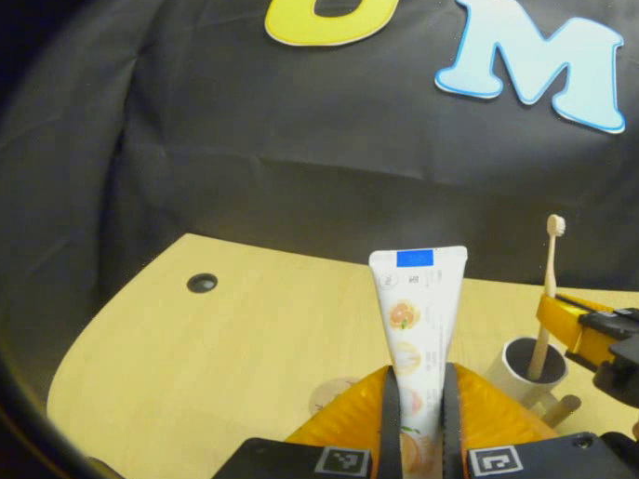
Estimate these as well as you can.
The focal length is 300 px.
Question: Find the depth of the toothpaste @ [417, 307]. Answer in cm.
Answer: 9.5 centimetres

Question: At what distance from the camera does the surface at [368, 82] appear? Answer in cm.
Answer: 49.2 centimetres

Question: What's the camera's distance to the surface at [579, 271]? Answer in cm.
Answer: 49.2 centimetres

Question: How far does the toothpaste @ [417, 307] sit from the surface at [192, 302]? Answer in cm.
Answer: 47.6 centimetres

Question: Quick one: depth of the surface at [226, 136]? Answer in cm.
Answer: 61.2 centimetres

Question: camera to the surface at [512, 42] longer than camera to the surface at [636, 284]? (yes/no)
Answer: No

